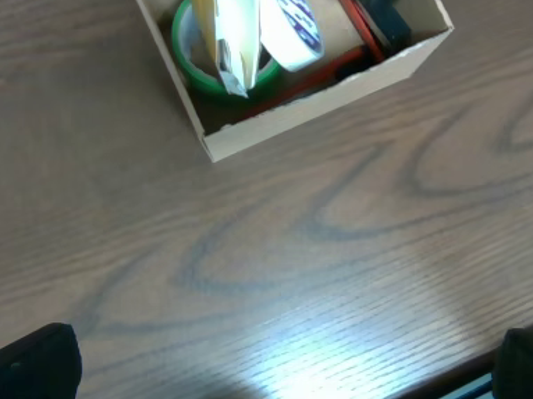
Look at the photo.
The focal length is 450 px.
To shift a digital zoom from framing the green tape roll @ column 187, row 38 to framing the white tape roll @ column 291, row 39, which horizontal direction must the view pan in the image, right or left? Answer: right
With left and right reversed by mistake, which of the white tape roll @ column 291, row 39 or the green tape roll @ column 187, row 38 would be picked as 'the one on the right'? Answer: the green tape roll
